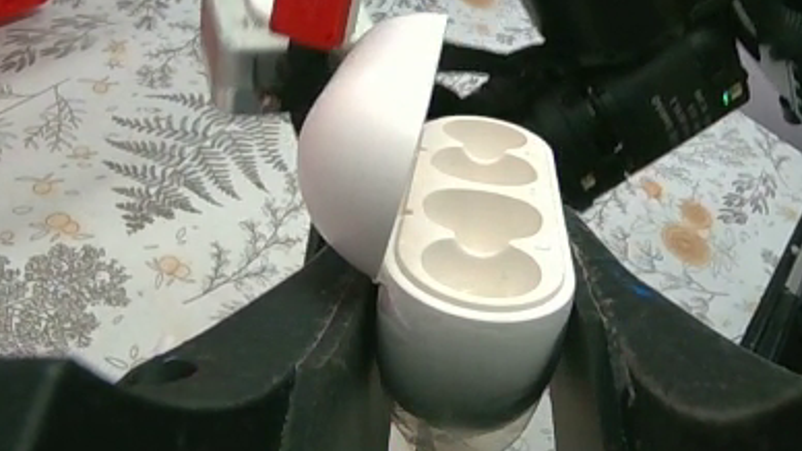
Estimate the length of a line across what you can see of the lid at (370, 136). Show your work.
Actual size ~ 1.5 cm
Edges: (307, 121), (416, 148)
Apparent size = sqrt((416 - 307)**2 + (148 - 121)**2) = 112 px
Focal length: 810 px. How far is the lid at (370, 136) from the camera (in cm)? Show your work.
Distance = focal length * actual size / apparent size = 810 * 1.5 / 112 = 10.8 cm
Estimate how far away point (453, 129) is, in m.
0.128
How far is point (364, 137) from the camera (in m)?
0.103
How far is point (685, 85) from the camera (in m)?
0.262
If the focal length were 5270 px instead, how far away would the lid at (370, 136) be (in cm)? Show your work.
Distance = focal length * actual size / apparent size = 5270 * 1.5 / 112 = 70.6 cm
